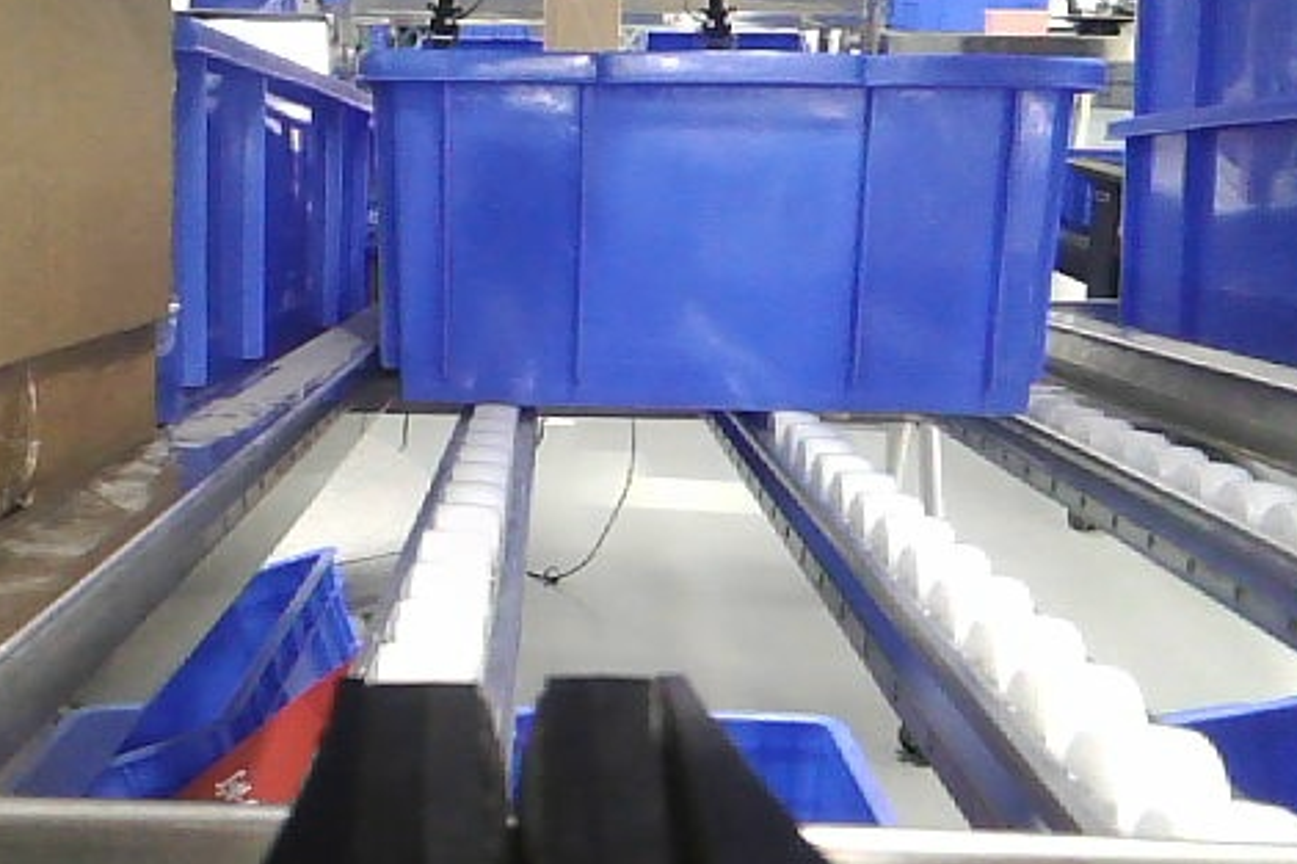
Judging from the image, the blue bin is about 32.8 cm long.
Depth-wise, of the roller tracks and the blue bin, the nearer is the roller tracks.
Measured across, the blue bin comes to 17.6 cm.
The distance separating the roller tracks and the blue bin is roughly 29.6 cm.
